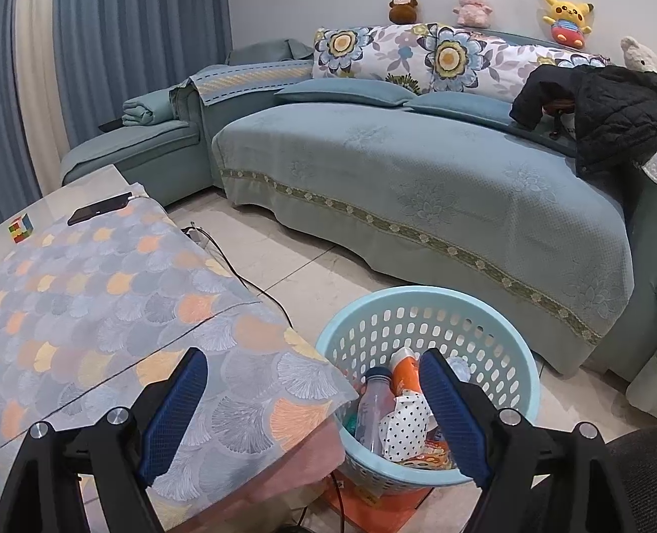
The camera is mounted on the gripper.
The z-distance from the camera to the pale blue basket near (x=492, y=315) is 36.5 centimetres.
Seen from the camera, of the point at (x=212, y=224) and the bottle near (x=374, y=405) the further one is the point at (x=212, y=224).
The z-distance from the camera to the bench near (x=66, y=310) is 29.4 centimetres.
The distance from the point at (x=226, y=169) to the pale blue basket near (x=492, y=315) is 122.6 centimetres.
The z-distance from the camera to the dotted wrapper near (x=404, y=430) is 33.4 centimetres.
The actual distance between the bottle near (x=374, y=405) and the bench near (x=66, y=310) is close to 44.4 centimetres.
